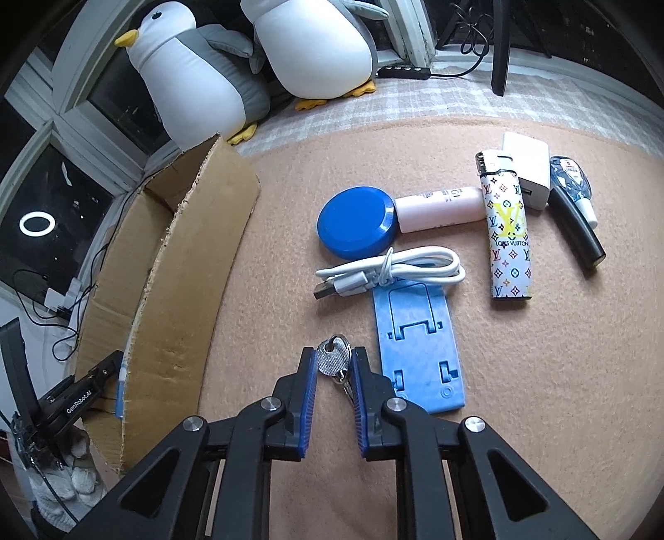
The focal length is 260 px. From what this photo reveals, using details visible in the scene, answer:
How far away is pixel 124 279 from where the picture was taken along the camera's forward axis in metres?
0.224

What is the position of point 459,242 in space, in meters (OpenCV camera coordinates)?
(0.072, -0.027, 0.133)

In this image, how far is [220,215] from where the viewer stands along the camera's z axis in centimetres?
17.0

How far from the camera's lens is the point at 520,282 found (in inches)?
3.98

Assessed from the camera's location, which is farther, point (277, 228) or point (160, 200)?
point (160, 200)

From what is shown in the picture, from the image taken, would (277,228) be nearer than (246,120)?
Yes

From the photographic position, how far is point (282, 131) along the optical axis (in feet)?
0.870

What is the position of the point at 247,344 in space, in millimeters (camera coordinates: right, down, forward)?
(-56, 37, 160)

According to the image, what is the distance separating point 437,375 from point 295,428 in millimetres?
69

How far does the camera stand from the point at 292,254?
0.175 m

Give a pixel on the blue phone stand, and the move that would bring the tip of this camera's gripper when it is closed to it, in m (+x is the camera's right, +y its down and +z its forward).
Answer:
[417, 349], offset (0.039, -0.008, -0.014)

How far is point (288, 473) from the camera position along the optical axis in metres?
0.117

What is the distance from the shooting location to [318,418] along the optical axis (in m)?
0.125

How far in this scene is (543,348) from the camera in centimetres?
9.4

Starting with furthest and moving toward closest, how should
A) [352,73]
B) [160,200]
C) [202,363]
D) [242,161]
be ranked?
1. [160,200]
2. [352,73]
3. [242,161]
4. [202,363]

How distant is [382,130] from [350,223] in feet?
0.389

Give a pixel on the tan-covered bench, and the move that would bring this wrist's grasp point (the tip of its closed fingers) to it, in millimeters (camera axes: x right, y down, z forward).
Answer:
(540, 374), offset (101, 6, -39)

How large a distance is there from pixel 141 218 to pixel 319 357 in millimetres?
277

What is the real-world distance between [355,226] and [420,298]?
0.056 metres
